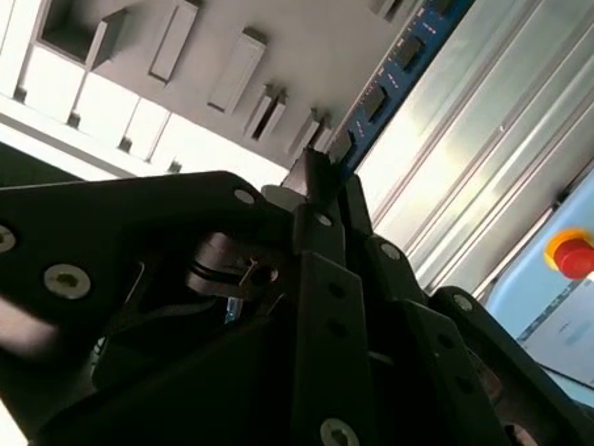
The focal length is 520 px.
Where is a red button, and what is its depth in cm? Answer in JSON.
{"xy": [576, 256], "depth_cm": 37.3}
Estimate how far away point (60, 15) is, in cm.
31.9
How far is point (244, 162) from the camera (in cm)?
39.1
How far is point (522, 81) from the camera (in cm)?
36.1
